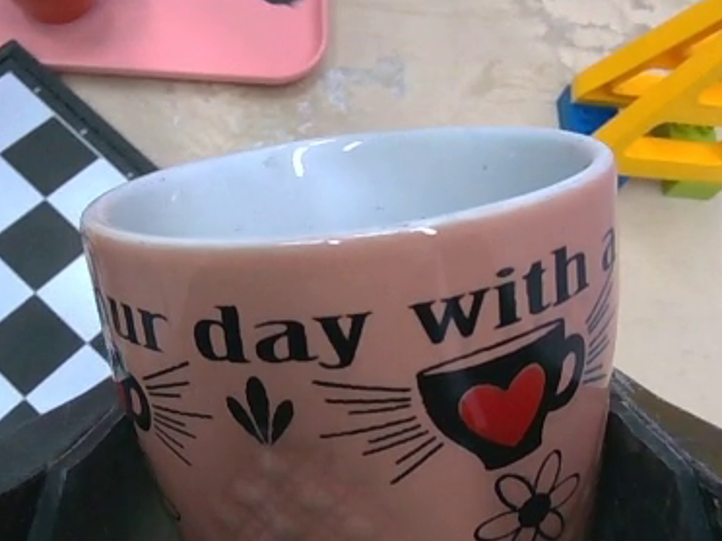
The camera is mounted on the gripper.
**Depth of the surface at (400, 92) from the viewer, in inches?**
Somewhere near 18.4 in.

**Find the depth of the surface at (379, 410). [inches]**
3.0 in, roughly.

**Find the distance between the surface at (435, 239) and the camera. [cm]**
Around 7.0 cm.

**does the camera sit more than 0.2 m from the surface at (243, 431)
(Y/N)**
N

